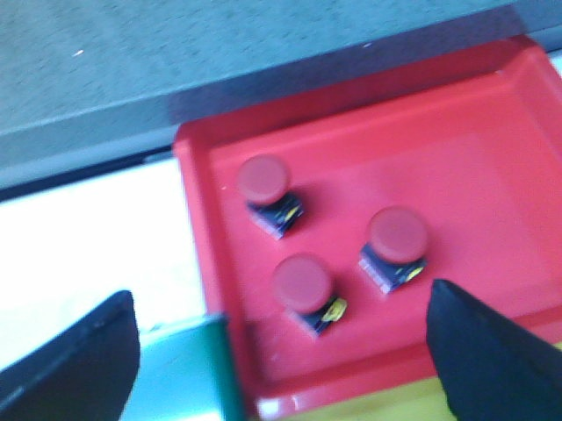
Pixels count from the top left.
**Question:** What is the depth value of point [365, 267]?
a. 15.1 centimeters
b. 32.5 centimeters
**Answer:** b

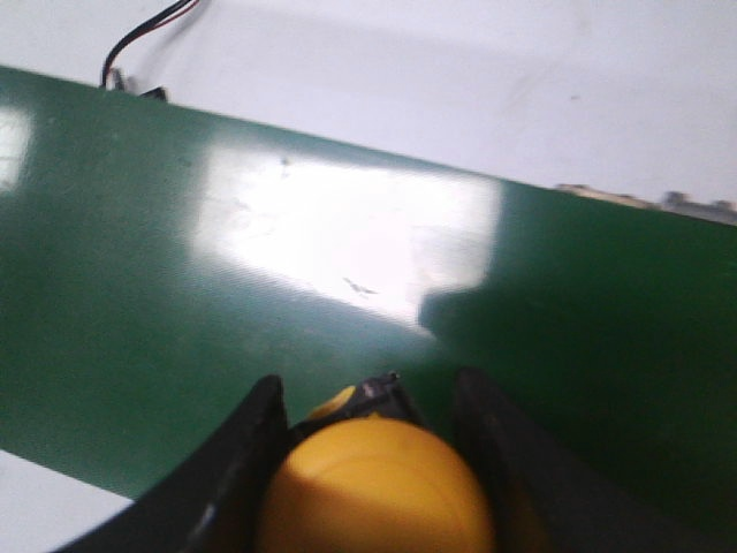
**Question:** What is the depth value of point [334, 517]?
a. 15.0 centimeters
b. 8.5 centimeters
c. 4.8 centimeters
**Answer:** b

